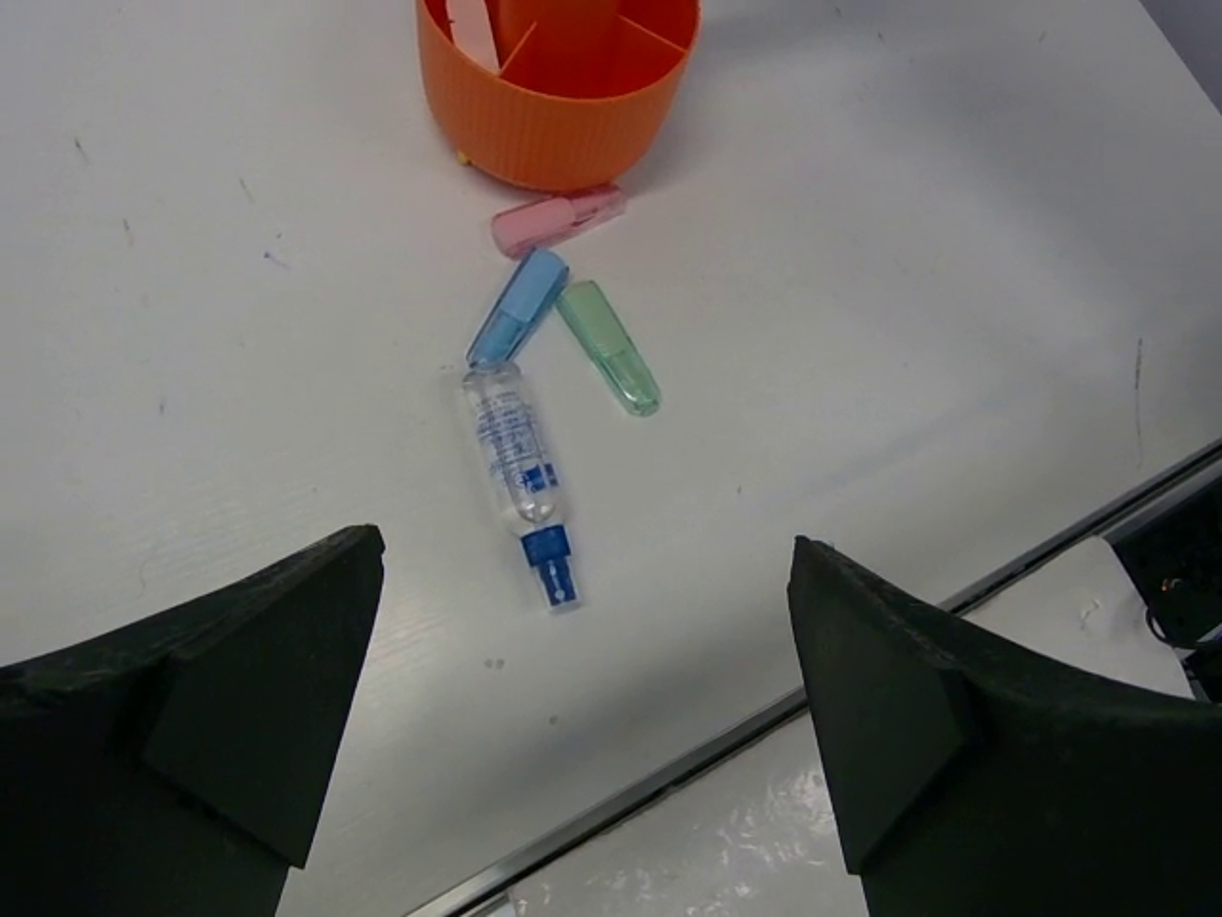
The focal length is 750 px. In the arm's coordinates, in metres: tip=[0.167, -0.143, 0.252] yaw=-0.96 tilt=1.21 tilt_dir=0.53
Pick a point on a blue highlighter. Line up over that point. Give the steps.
Blue highlighter: pixel (541, 276)
Going straight down, the gripper lands at: (493, 646)
Offset right in the image ≈ 0.013 m
Offset up in the image ≈ 0.203 m
Image right, in the arm's axes = (cos(yaw), sin(yaw)) = (cos(-0.96), sin(-0.96)) = (0.574, -0.819)
Image up, in the arm's axes = (-sin(yaw), cos(yaw)) = (0.819, 0.574)
Move = offset right · image right + offset up · image up = 0.013 · (0.574, -0.819) + 0.203 · (0.819, 0.574) = (0.174, 0.106) m
Target = tip + move = (0.167, -0.143) + (0.174, 0.106) = (0.341, -0.037) m
Distance to move = √(0.174² + 0.106²) = 0.204 m
Lined up before moving (within 0.02 m)? 0.204 ≥ 0.02, so no
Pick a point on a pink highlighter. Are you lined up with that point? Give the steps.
Pink highlighter: pixel (541, 224)
Going straight down, the gripper lands at: (493, 646)
Offset right in the image ≈ 0.012 m
Offset up in the image ≈ 0.238 m
Image right, in the arm's axes = (cos(yaw), sin(yaw)) = (cos(-0.96), sin(-0.96)) = (0.574, -0.819)
Image up, in the arm's axes = (-sin(yaw), cos(yaw)) = (0.819, 0.574)
Move = offset right · image right + offset up · image up = 0.012 · (0.574, -0.819) + 0.238 · (0.819, 0.574) = (0.202, 0.127) m
Target = tip + move = (0.167, -0.143) + (0.202, 0.127) = (0.369, -0.016) m
Distance to move = √(0.202² + 0.127²) = 0.239 m
Lined up (within 0.02 m)? 0.239 ≥ 0.02, so no
